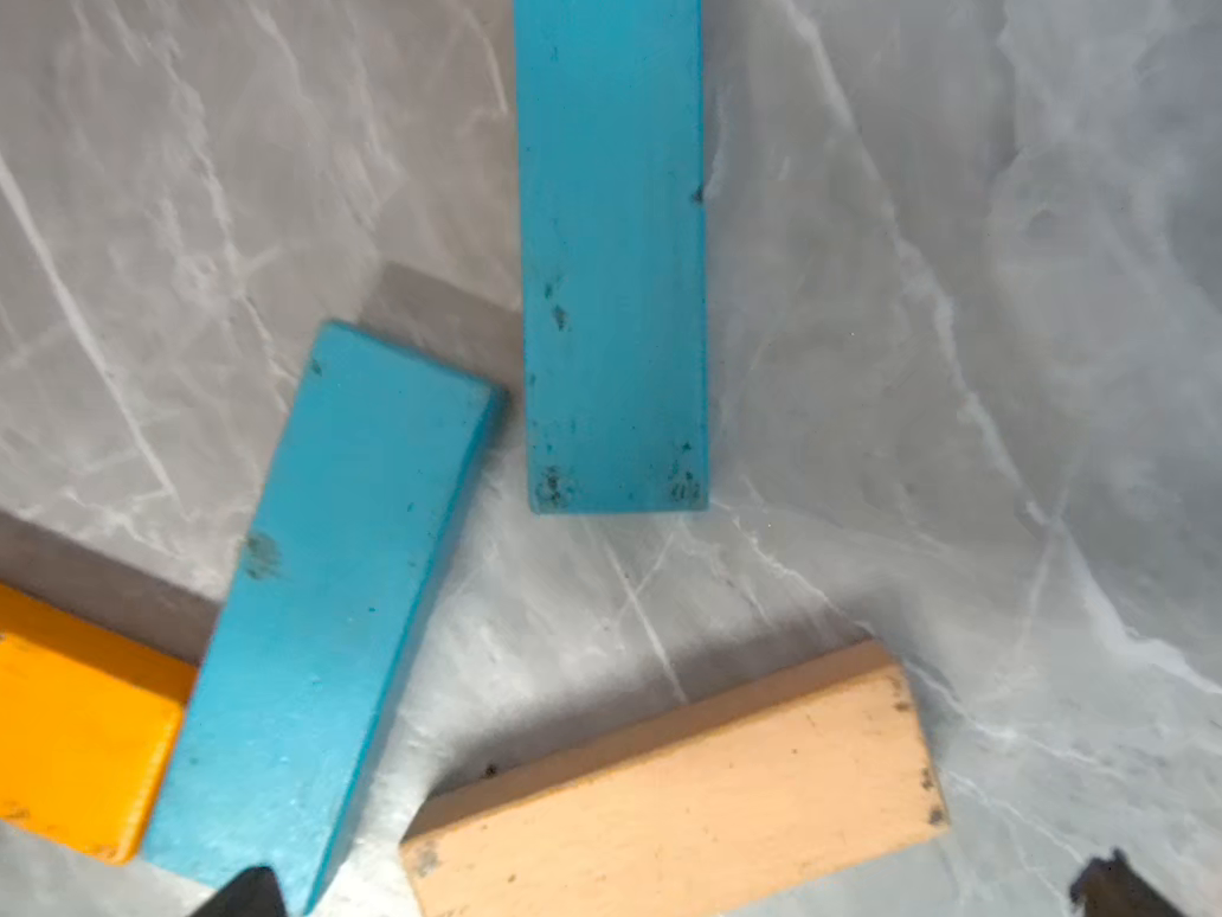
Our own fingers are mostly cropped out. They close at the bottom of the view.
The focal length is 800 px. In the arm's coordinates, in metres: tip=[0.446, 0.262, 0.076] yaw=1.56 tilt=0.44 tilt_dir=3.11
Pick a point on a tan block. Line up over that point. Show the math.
Tan block: pixel (676, 820)
Spot straight below the gripper: (690, 770)
Gap right in the image: about -0.002 m
Gap up in the image: about -0.008 m
Image right, in the arm's axes = (cos(yaw), sin(yaw)) = (cos(1.56), sin(1.56)) = (0.011, 1.000)
Image up, in the arm's axes = (-sin(yaw), cos(yaw)) = (-1.000, 0.011)
Move = gap right * image right + gap up * image up = -0.002 * (0.011, 1.000) + (-0.008) * (-1.000, 0.011) = (0.008, -0.002) m
Target = tip + move = (0.446, 0.262) + (0.008, -0.002) = (0.454, 0.260) m
Distance to move = sqrt(0.008^2 + (-0.002)^2) = 0.008 m
Lined up before the move (within 0.02 m)? 0.008 < 0.02, so yes
